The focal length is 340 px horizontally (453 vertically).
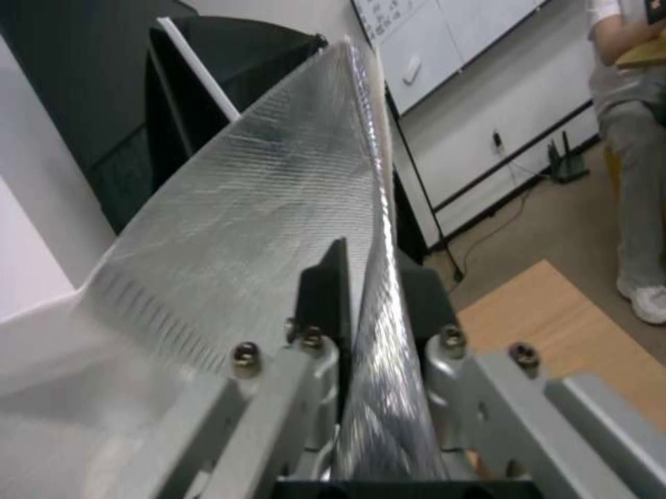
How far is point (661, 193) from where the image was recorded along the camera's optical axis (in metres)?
1.188

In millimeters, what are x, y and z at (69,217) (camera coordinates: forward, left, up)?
(777, 612, 59)

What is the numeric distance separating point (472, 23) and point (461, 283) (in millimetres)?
1236

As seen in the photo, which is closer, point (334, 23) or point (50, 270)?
point (50, 270)

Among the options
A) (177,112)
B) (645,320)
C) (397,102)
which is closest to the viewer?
(177,112)

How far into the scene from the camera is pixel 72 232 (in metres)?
0.770

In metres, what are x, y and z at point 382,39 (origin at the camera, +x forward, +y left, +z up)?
(2.146, -0.319, 1.019)

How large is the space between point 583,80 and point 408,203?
4.570ft

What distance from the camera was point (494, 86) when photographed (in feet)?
8.035

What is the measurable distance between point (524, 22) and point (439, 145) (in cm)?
77.8

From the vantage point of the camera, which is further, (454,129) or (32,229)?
(454,129)

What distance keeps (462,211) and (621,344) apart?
2392 millimetres

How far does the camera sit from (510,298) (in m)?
0.582

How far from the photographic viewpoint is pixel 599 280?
61.34 inches

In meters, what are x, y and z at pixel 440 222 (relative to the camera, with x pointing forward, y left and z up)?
(2.714, -0.864, 0.172)

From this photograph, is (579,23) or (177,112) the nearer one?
(177,112)

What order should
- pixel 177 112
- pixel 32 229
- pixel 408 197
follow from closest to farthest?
1. pixel 32 229
2. pixel 177 112
3. pixel 408 197

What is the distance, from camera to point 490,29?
2090mm

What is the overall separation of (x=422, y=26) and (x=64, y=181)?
2.006m

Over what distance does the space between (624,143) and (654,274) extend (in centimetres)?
38.8

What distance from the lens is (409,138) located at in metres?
2.580

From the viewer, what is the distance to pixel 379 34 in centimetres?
214.0

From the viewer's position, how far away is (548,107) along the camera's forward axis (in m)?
2.452
